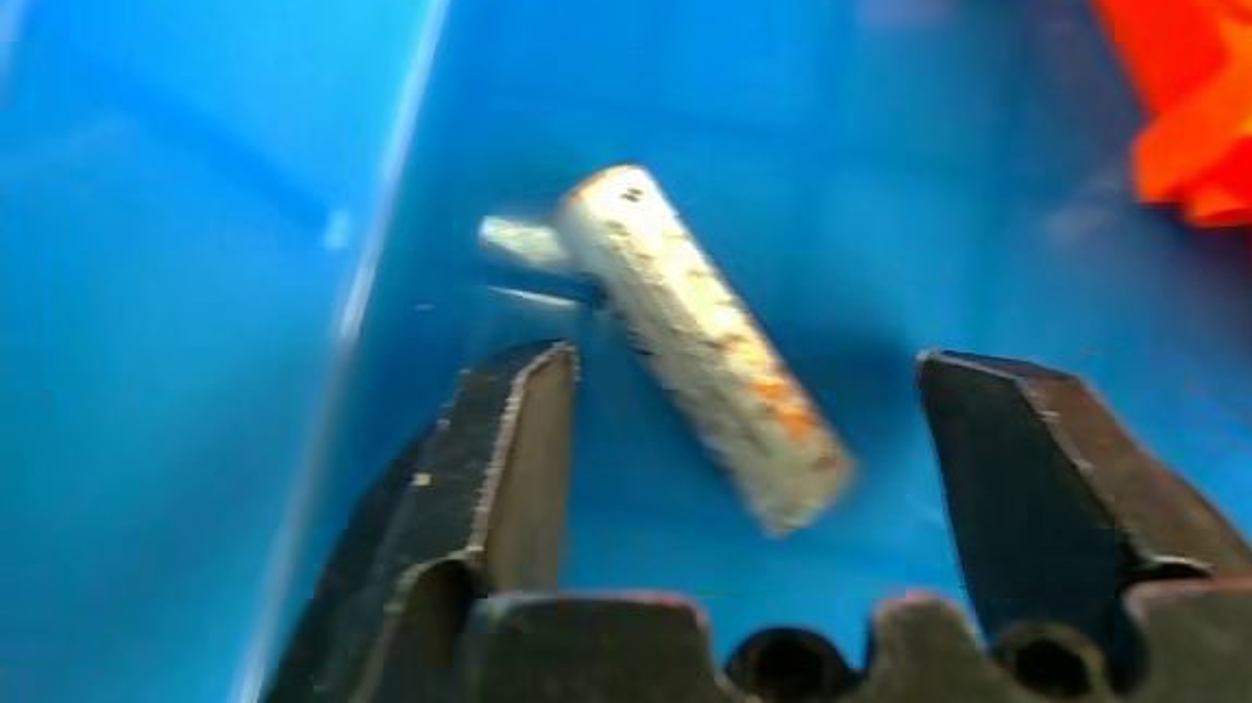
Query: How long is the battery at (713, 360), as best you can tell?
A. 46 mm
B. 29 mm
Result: A
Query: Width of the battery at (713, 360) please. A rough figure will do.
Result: 14 mm
